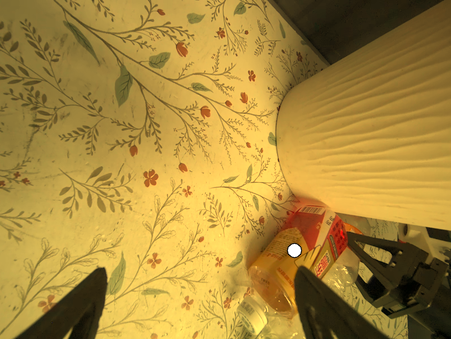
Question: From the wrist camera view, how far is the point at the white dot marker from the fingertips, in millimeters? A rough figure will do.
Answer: 188 mm

